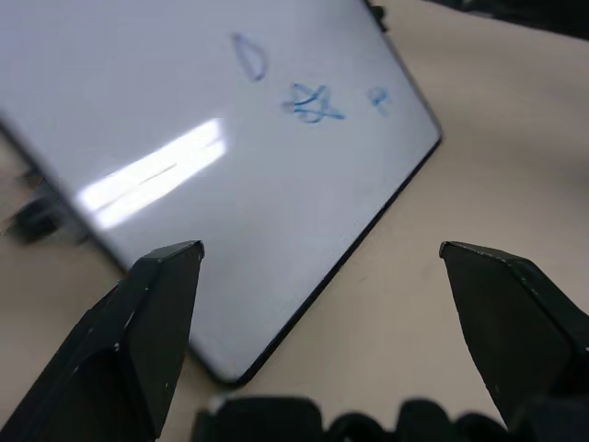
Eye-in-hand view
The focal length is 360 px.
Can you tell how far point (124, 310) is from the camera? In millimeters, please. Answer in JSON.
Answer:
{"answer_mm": 64}
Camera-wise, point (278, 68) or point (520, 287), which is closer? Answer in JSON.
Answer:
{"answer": "point (520, 287)"}
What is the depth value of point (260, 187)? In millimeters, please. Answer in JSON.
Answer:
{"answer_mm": 201}
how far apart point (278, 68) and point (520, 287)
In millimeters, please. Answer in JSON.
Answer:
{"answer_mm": 201}
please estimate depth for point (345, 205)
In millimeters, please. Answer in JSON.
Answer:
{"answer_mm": 236}
